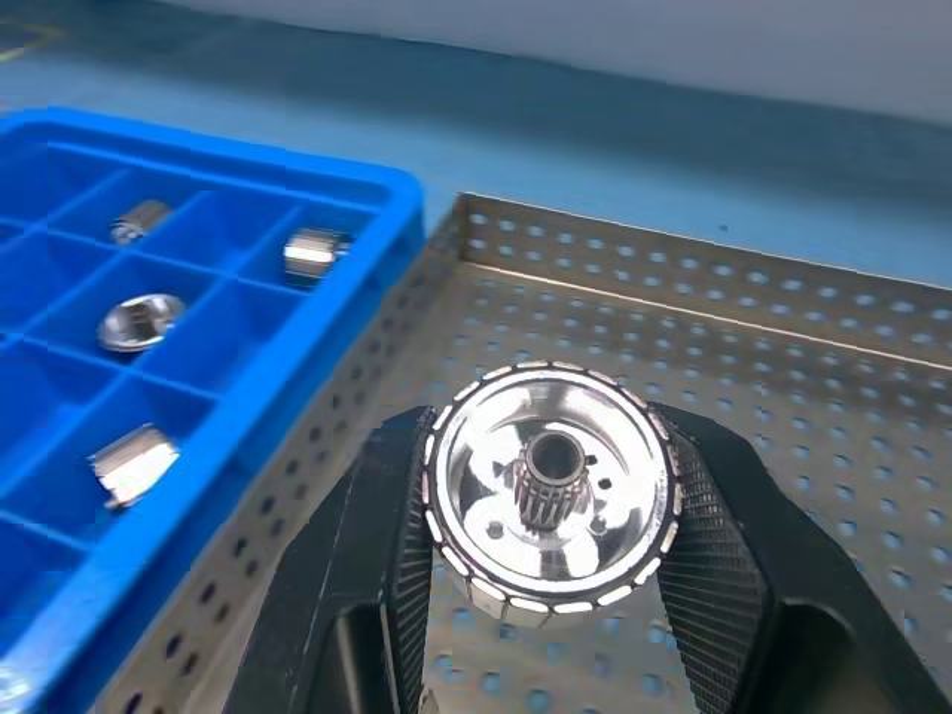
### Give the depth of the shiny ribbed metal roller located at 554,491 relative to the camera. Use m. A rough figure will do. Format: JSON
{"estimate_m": 0.08}

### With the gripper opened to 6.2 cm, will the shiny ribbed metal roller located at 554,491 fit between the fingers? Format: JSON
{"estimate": true}

